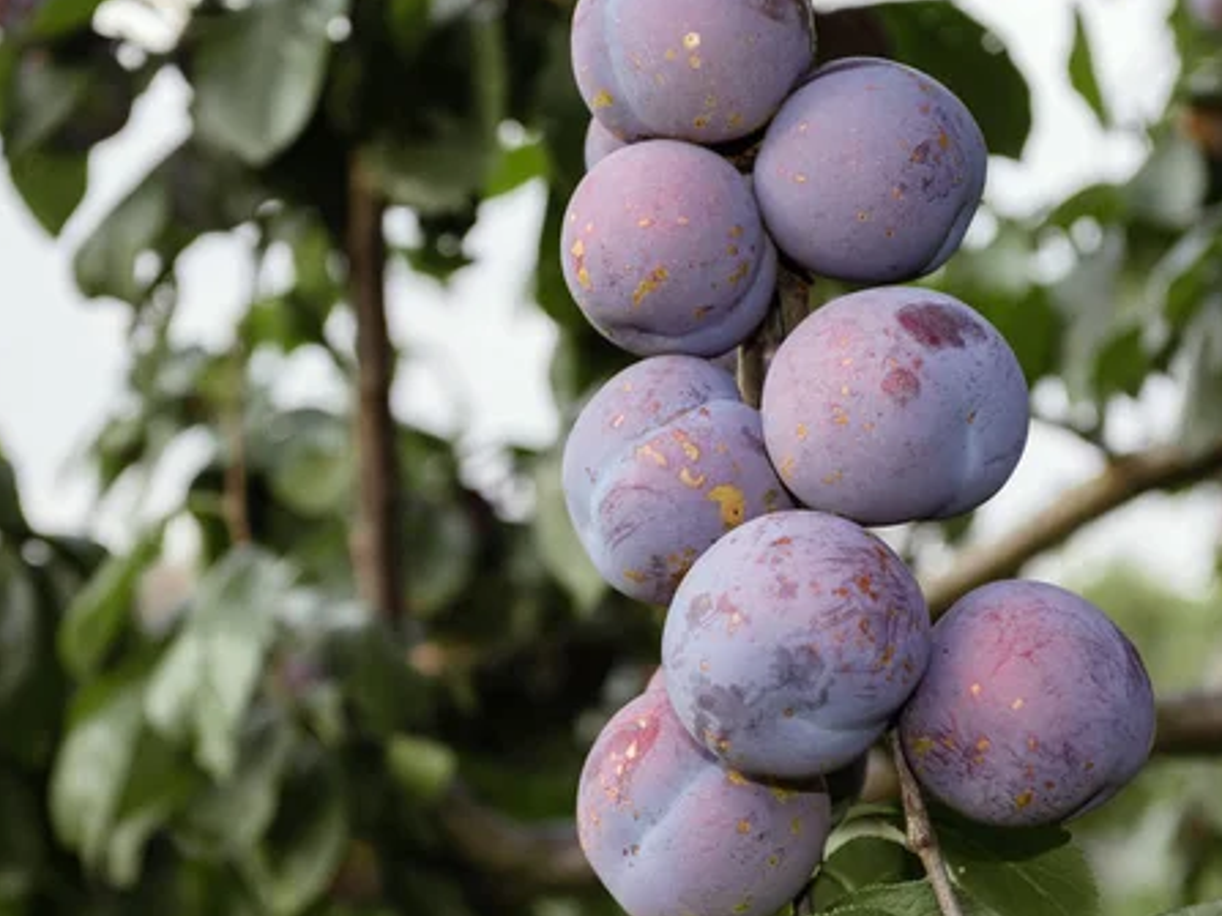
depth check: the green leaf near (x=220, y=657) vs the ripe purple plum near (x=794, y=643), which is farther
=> The green leaf
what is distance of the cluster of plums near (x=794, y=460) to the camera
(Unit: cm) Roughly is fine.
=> 47 cm
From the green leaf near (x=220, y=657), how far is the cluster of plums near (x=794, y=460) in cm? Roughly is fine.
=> 38 cm
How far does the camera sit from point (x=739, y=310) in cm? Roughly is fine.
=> 49 cm
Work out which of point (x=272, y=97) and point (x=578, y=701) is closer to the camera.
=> Point (x=272, y=97)
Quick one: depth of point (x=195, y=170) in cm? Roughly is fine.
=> 82 cm
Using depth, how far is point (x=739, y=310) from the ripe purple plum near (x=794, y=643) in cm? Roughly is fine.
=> 7 cm
